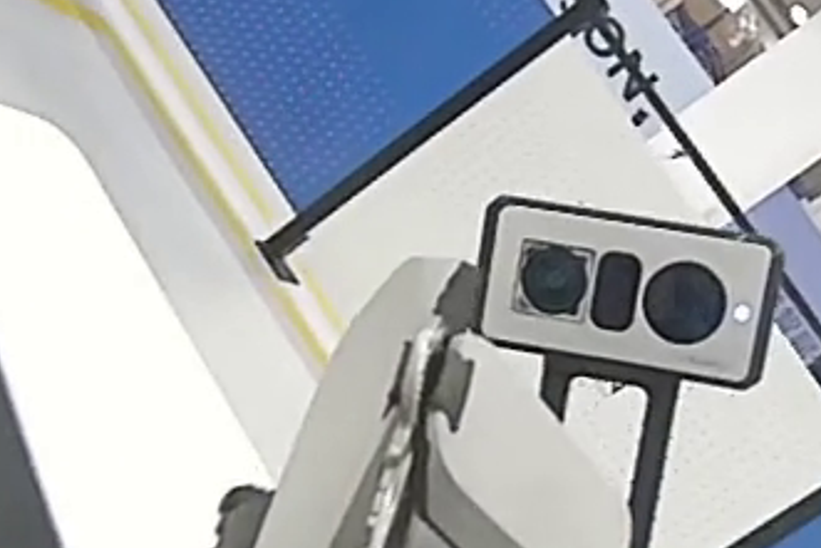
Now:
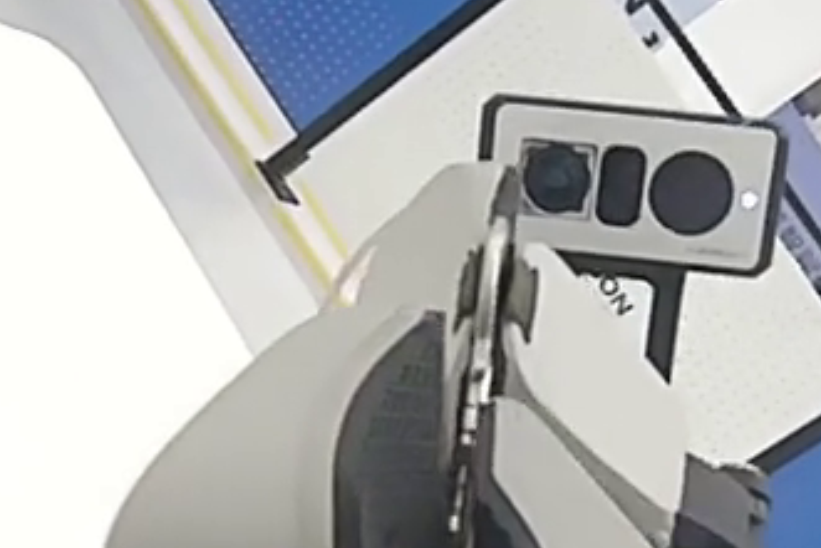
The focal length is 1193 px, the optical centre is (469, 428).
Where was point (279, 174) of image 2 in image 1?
[278, 254]
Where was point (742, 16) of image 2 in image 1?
[737, 102]
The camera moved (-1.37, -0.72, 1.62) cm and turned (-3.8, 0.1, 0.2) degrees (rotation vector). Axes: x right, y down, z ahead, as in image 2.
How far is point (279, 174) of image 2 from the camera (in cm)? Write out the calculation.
Match in image 1: (278, 254)
Lens distortion: small
Corrected for the turn = (278, 254) rotated by (3.8, -0.1, -0.2) degrees = (273, 173)
Disparity in x = 273 - 279 = -6 px, too small to triangulate
Depth ≈ 332.2 cm
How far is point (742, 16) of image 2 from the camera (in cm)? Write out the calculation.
Match in image 1: (737, 102)
Lens distortion: small
Corrected for the turn = (737, 102) rotated by (3.8, -0.1, -0.2) degrees = (739, 14)
Disparity in x = 739 - 742 = -3 px, too small to triangulate
Depth ≈ 523.3 cm
